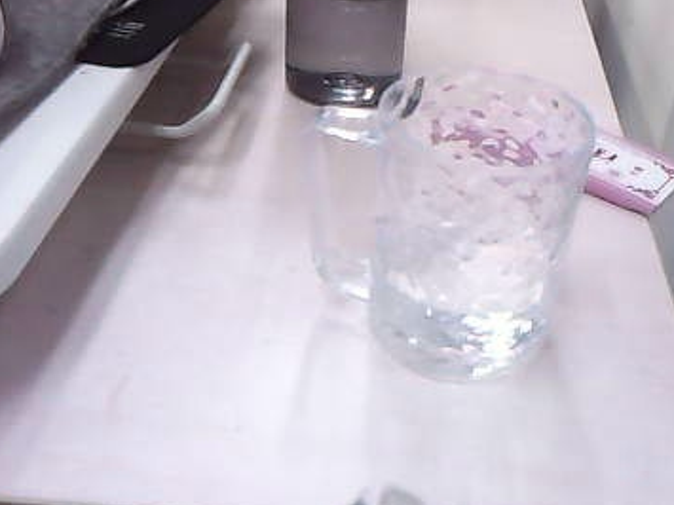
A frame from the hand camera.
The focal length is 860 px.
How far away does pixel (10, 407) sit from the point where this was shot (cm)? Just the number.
31.6

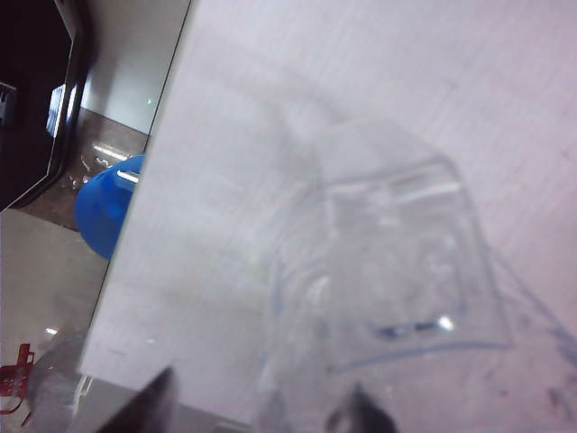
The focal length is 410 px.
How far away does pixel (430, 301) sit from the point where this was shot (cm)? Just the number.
16.4

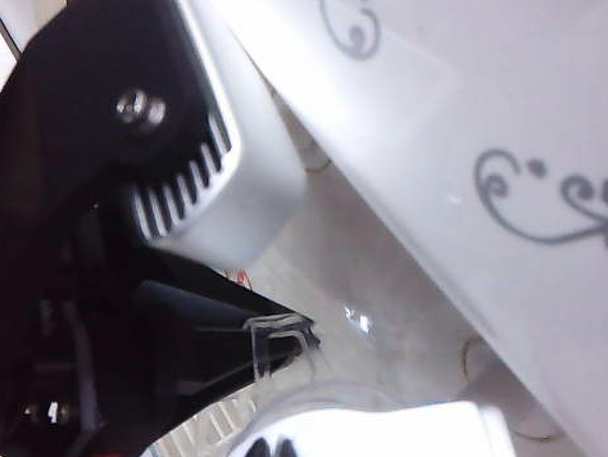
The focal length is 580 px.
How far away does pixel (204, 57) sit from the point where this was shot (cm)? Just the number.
9.4

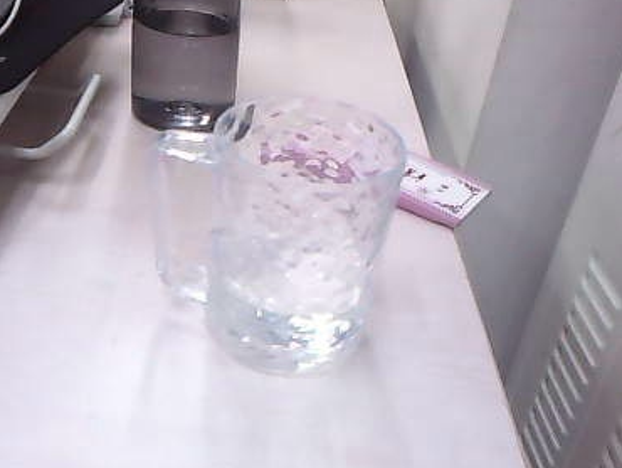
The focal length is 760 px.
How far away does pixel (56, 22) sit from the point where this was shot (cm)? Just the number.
46.9

